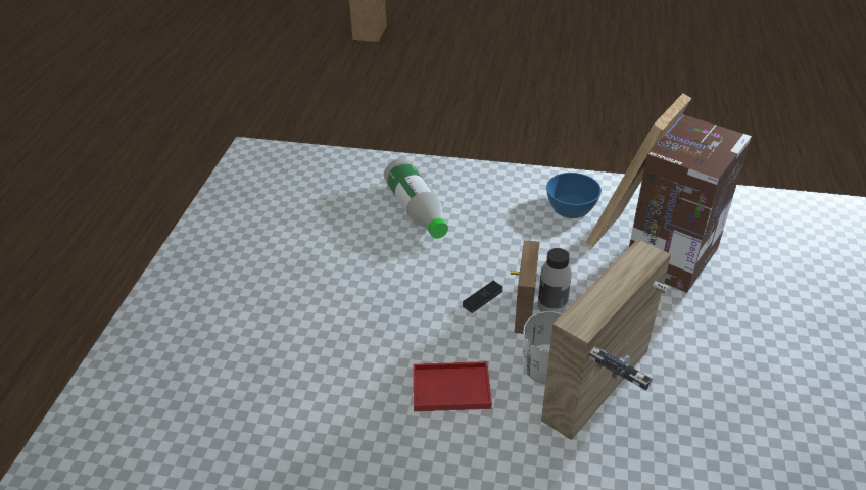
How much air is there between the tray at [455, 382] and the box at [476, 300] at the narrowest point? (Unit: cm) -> About 10 cm
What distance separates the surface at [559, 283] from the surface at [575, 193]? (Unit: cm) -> About 29 cm
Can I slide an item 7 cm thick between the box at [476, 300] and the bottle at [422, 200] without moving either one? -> Yes
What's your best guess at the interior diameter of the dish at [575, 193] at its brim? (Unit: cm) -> About 8 cm
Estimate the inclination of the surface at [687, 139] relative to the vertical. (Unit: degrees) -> About 90 deg
